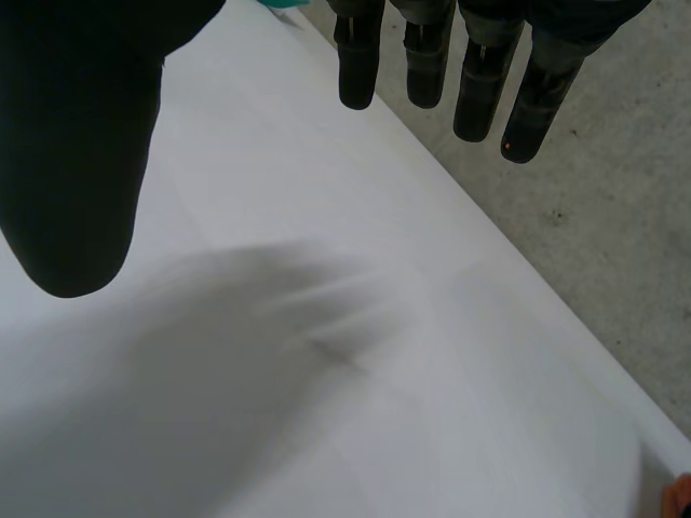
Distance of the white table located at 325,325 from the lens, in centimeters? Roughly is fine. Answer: 24 cm.
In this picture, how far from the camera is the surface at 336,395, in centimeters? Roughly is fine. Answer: 21 cm.
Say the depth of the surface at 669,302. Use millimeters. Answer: 555 mm.
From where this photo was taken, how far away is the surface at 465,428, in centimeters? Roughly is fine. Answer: 26 cm.
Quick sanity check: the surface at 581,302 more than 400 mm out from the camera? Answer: Yes.
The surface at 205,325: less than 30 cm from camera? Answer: Yes.
